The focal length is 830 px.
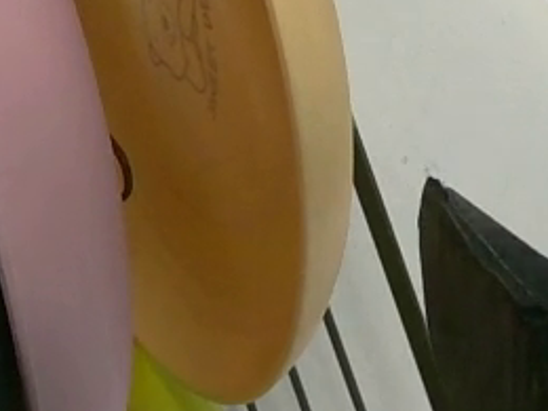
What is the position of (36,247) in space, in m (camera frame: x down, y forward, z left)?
(0.005, 0.110, 0.031)

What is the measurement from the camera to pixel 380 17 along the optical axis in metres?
0.409

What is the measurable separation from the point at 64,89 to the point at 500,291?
6.3 centimetres

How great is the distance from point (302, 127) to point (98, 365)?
52 millimetres

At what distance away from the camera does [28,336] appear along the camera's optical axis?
11.1 cm

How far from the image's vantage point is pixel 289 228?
0.529ft

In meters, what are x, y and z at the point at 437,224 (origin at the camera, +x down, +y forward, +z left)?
(0.003, 0.132, -0.026)

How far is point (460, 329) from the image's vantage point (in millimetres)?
116

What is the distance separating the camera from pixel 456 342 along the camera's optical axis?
0.120 meters

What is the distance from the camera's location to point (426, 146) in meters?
0.417

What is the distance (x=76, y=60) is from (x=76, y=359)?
4.2 cm

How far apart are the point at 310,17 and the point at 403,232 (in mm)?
271

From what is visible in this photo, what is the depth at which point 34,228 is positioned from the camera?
0.110 metres

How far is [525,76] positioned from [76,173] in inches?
15.17

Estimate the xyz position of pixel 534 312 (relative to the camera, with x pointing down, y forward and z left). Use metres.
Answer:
(0.011, 0.089, -0.027)

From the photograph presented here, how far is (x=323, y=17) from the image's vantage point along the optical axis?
148mm

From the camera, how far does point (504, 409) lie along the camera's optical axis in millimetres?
95
